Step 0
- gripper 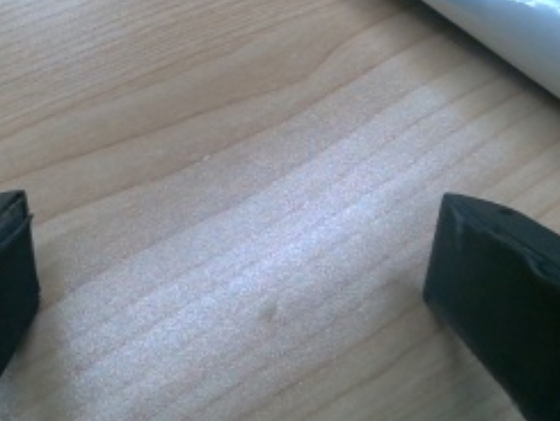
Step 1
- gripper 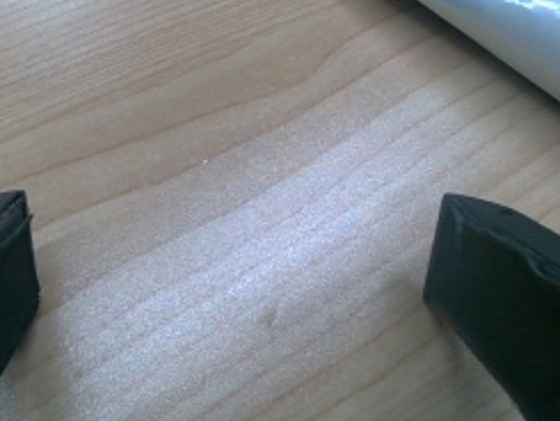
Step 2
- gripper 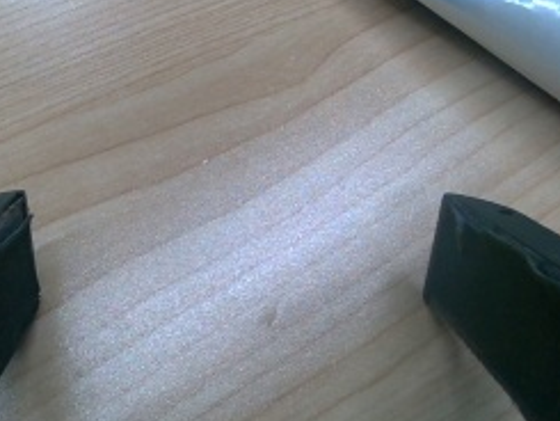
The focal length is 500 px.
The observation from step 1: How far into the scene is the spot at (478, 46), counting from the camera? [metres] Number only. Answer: 0.146
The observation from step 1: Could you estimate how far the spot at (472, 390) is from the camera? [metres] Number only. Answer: 0.103
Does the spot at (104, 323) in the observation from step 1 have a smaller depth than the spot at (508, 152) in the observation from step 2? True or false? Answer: true
